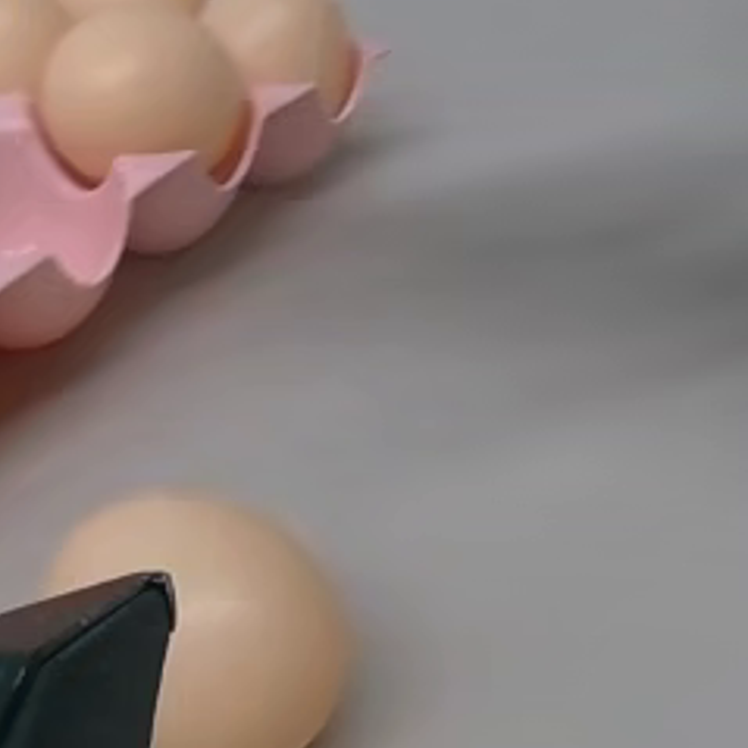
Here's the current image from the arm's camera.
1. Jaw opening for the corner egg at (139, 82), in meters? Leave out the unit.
0.043
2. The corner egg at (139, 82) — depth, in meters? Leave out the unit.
0.255
